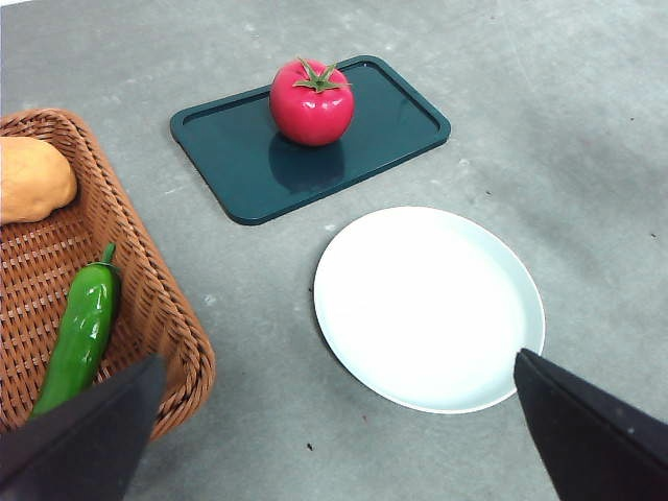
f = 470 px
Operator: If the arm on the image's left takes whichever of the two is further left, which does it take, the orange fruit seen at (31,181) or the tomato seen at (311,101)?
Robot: the orange fruit
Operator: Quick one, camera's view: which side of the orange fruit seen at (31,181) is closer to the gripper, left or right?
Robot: right
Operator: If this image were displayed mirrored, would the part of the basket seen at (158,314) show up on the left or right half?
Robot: right
